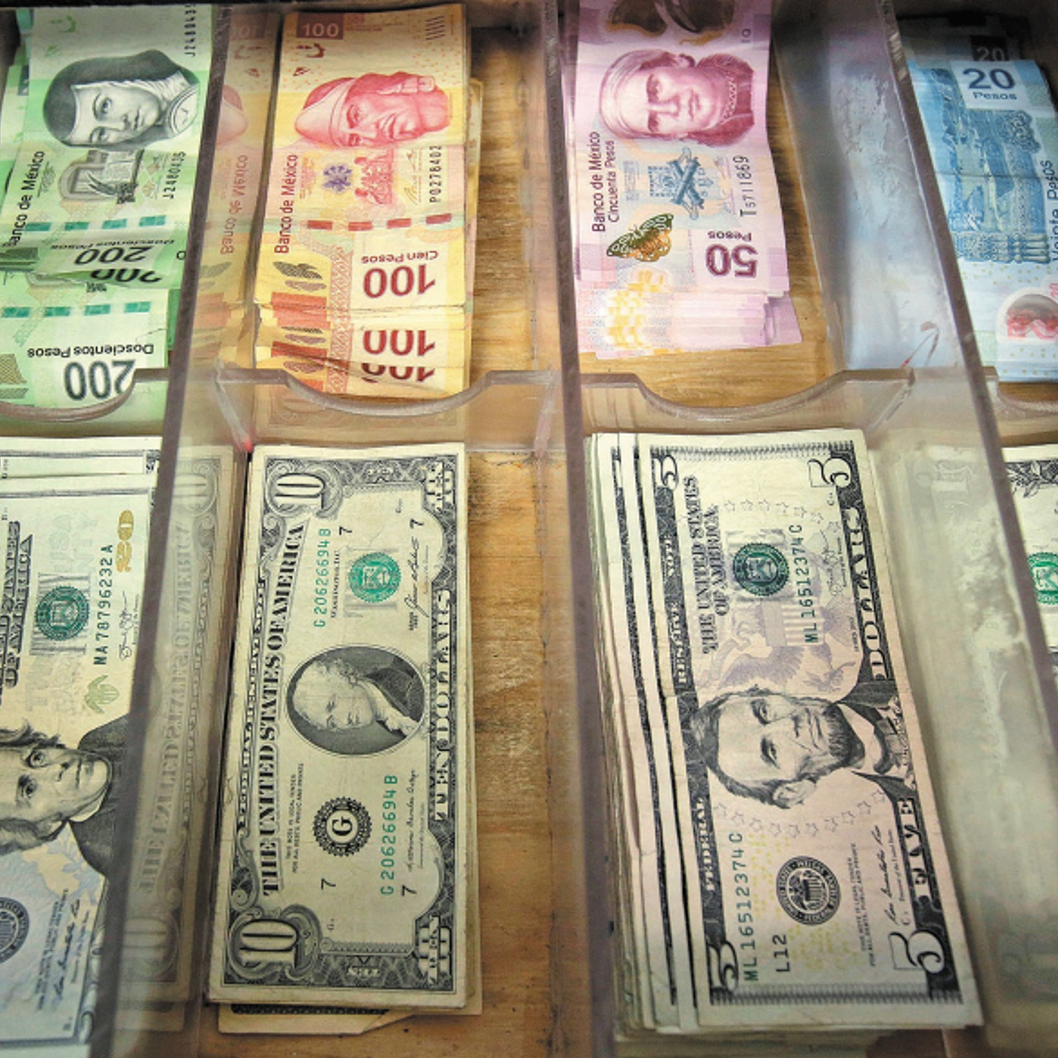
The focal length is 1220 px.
Tip to tip, the us dollar banknote located at column 766, row 744 measures about 5.9 inches.
The distance separating the us dollar banknote located at column 766, row 744 and the blue peso note located at column 1010, row 215 is roughly 7.4 inches.
Of the us dollar banknote located at column 766, row 744 and the blue peso note located at column 1010, row 215, the one in front from the camera's view is the us dollar banknote.
A gripper closing on the us dollar banknote located at column 766, row 744 needs an opening of about 3.0 inches.
